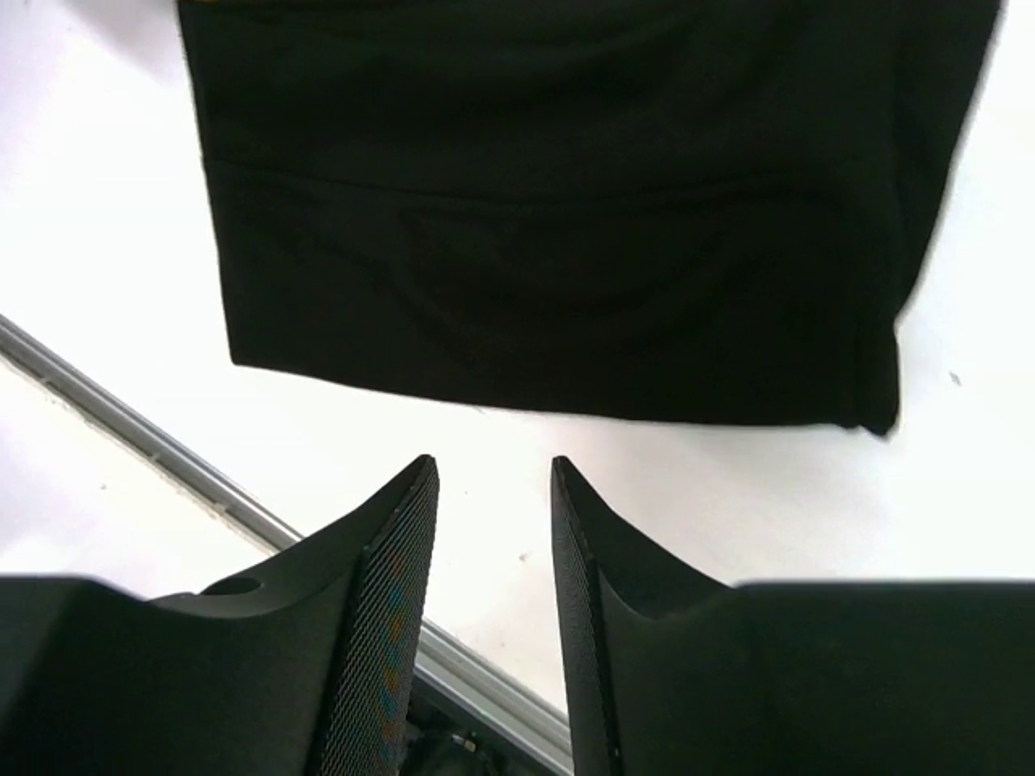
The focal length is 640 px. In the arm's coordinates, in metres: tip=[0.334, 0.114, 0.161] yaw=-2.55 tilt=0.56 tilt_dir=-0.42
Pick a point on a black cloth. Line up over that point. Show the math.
Black cloth: at (620, 209)
Spot straight below the gripper: (610, 304)
Offset right in the image: about 0.002 m
Offset up in the image: about 0.041 m
Image right, in the arm's axes = (cos(yaw), sin(yaw)) = (cos(-2.55), sin(-2.55)) = (-0.830, -0.558)
Image up, in the arm's axes = (-sin(yaw), cos(yaw)) = (0.558, -0.830)
Move = offset right * image right + offset up * image up = 0.002 * (-0.830, -0.558) + 0.041 * (0.558, -0.830) = (0.021, -0.035) m
Target = tip + move = (0.334, 0.114) + (0.021, -0.035) = (0.355, 0.079) m
Distance to move = sqrt(0.021^2 + (-0.035)^2) = 0.041 m
Lined up to begin with (within 0.02 m)? 0.041 >= 0.02, so no
